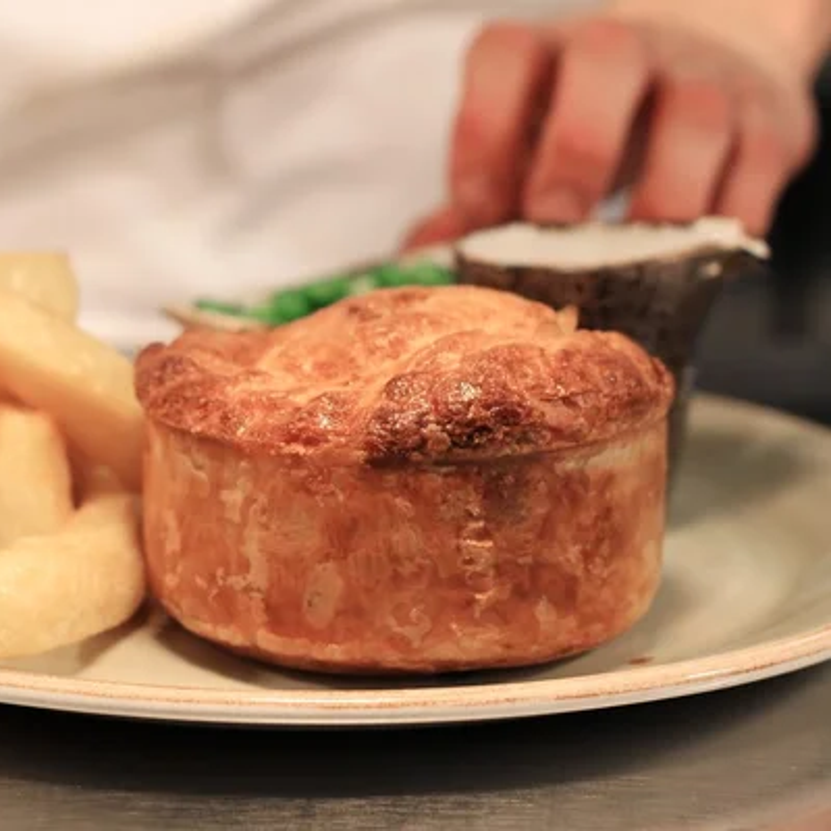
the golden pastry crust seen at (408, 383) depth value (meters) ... 0.432
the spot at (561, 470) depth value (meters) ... 0.436
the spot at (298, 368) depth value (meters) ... 0.460
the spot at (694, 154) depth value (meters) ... 0.617
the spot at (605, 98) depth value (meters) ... 0.617
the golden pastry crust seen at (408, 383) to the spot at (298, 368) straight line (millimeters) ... 34
